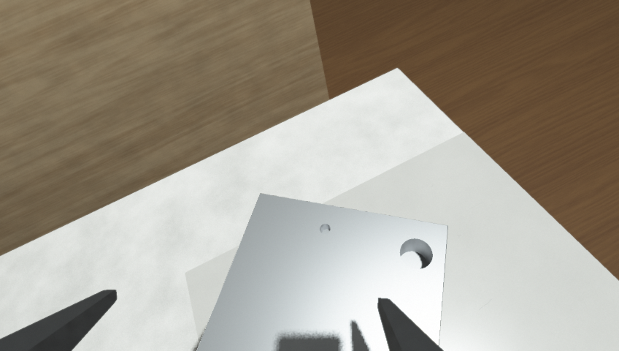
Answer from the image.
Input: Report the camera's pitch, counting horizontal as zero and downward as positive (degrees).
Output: 56°.
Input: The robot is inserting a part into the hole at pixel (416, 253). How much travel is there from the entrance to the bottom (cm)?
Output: 2.7 cm.
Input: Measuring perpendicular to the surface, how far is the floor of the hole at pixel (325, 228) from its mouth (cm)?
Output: 1.0 cm.
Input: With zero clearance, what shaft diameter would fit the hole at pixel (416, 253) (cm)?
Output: 2.1 cm.
